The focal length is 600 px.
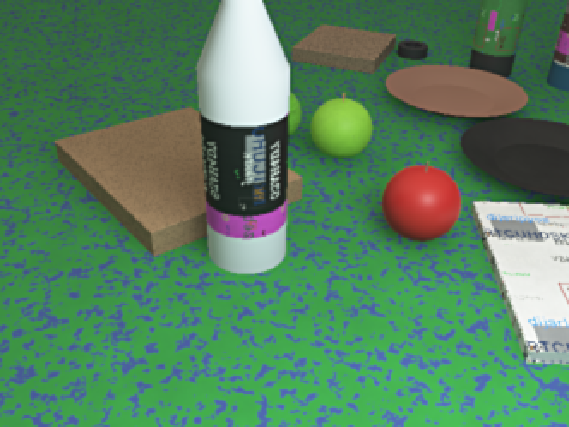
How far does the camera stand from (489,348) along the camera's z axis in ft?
1.60

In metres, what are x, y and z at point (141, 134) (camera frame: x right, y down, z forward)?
(-0.175, -0.097, 0.752)

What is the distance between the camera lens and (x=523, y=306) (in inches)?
20.22

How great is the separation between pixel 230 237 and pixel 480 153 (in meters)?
0.39

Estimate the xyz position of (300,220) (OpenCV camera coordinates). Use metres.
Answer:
(0.018, 0.007, 0.648)

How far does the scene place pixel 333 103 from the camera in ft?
2.43

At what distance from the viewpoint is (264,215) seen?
0.54 m

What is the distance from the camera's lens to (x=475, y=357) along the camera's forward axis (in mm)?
479

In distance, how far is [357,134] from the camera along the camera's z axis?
2.395ft

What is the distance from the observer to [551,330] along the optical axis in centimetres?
48.8

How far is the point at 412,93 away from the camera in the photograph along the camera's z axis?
0.96 metres

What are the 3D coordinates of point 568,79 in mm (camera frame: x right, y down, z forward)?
(473, -223, 986)

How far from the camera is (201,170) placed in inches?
26.66
